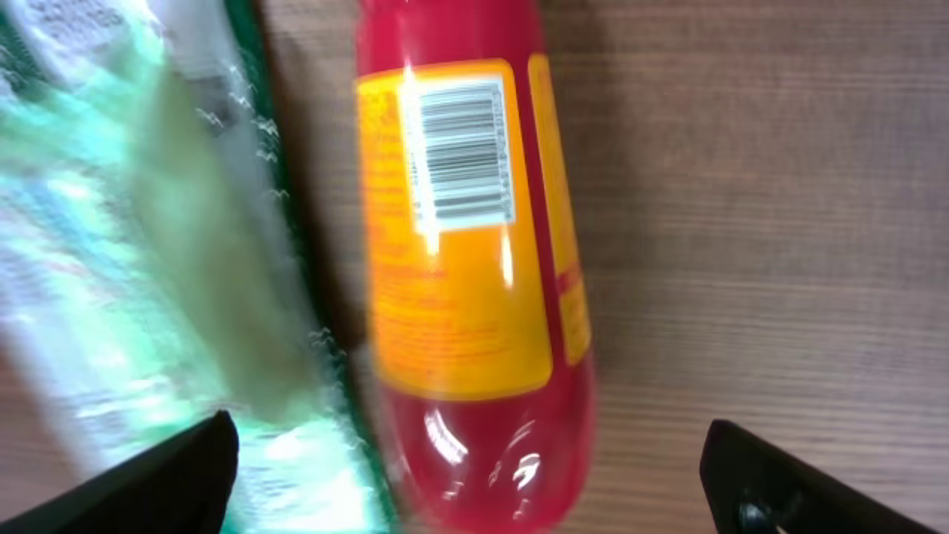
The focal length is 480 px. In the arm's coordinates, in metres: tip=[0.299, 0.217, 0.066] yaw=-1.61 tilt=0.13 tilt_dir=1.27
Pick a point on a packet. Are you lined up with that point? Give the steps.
Packet: at (163, 328)
Spot straight below the gripper: (477, 395)
Error right in the picture ~ -0.087 m
Error up in the picture ~ 0.003 m
Picture right, in the arm's axes = (cos(yaw), sin(yaw)) = (cos(-1.61), sin(-1.61)) = (-0.039, -0.999)
Picture up, in the arm's axes = (-sin(yaw), cos(yaw)) = (0.999, -0.039)
Move = error right * picture right + error up * picture up = -0.087 * (-0.039, -0.999) + 0.003 * (0.999, -0.039) = (0.006, 0.087) m
Target = tip + move = (0.299, 0.217) + (0.006, 0.087) = (0.305, 0.304) m
Distance to move = sqrt(0.006**2 + 0.087**2) = 0.087 m
Lined up (within 0.02 m)? 0.087 >= 0.02, so no
